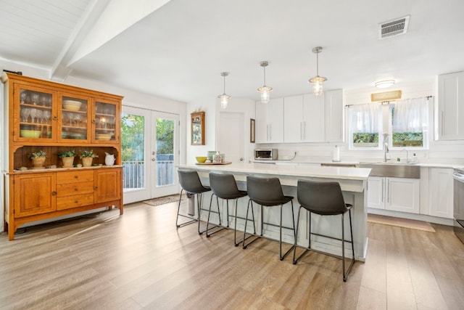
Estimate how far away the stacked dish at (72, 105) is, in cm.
351.9
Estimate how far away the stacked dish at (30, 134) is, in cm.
310.5
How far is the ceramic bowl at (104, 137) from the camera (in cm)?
393.3
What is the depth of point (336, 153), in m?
4.672
